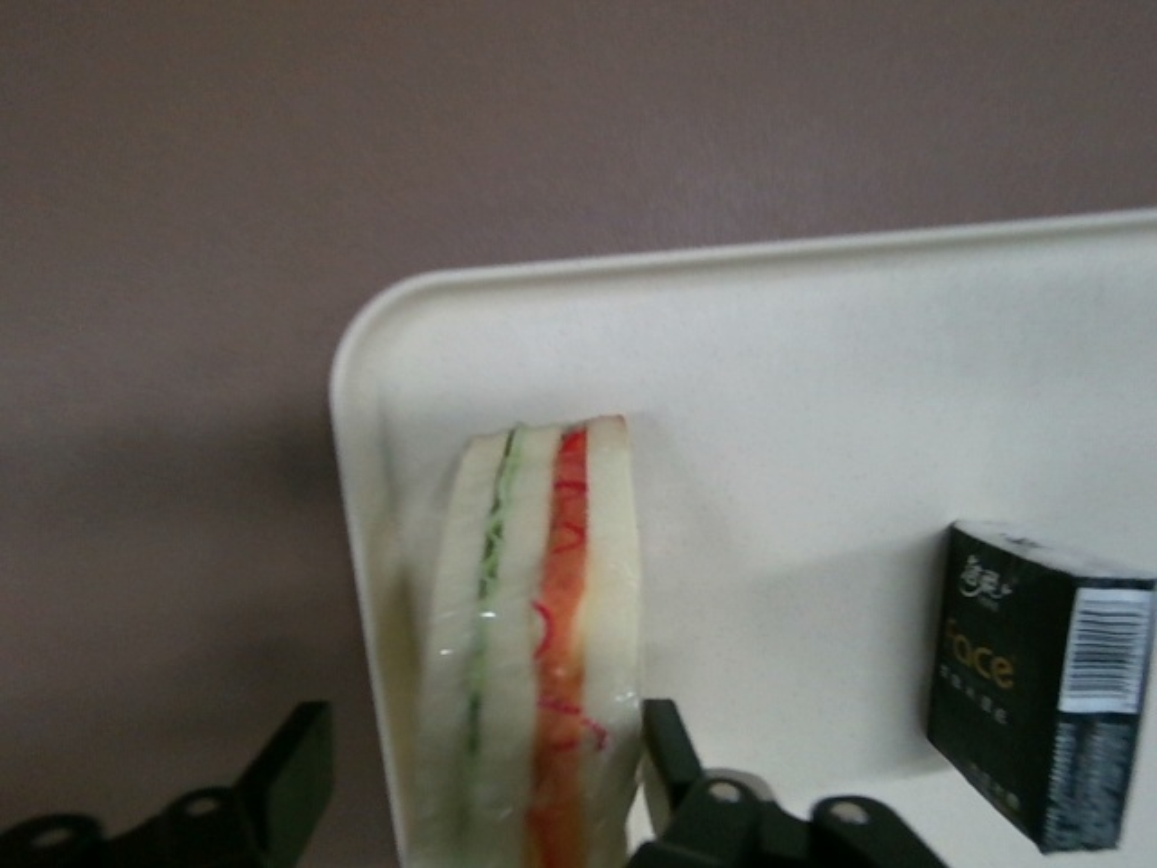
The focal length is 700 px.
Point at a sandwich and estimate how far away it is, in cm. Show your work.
Pixel: (526, 633)
Opposite edges: (423, 641), (639, 641)
Apparent span = 639 − 423 = 216 px
True span ≈ 4.5 cm
Depth = focal length × true span ÷ apparent span = 700 × 4.5 ÷ 216 = 14.6 cm
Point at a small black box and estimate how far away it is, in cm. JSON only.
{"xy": [1042, 679], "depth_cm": 17.7}
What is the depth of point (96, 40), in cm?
18.8
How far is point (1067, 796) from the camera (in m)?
0.17
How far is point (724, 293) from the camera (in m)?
0.21
